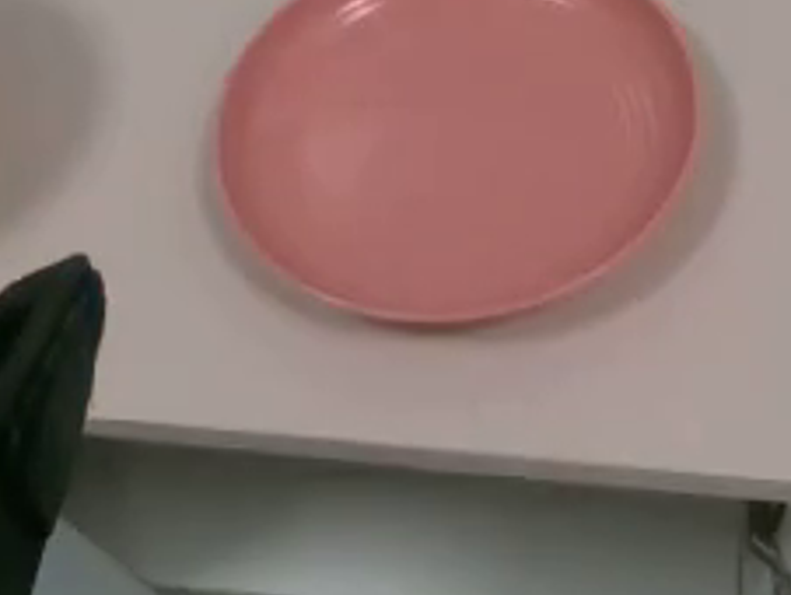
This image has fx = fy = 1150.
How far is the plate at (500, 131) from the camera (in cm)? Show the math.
Physical size ~ 17.0 cm
Opposite edges: (215, 131), (698, 131)
Size in the image = 698 - 215 = 483 px
Depth = focal length * physical size / size in the image = 1150 * 17.0 / 483 = 40.5 cm
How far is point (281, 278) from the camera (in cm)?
40.0
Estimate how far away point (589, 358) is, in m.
0.37
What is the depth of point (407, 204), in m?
0.41
